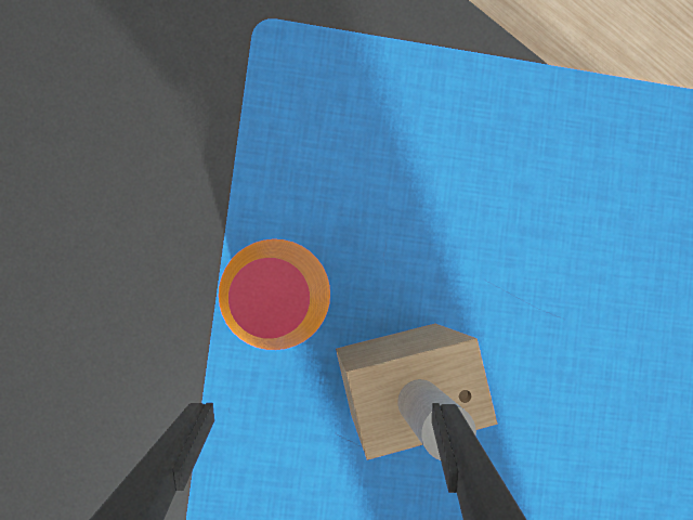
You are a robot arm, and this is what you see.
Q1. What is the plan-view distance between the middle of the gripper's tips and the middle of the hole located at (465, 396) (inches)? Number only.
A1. 2.8

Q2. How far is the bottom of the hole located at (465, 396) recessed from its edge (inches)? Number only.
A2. 0.2

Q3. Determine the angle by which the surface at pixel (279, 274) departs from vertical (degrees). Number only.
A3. 90

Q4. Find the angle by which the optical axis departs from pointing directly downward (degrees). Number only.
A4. 5

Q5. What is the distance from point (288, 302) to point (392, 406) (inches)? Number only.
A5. 3.2

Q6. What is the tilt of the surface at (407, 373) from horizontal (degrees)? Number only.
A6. 0

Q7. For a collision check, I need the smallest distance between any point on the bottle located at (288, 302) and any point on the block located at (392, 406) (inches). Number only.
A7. 0.9

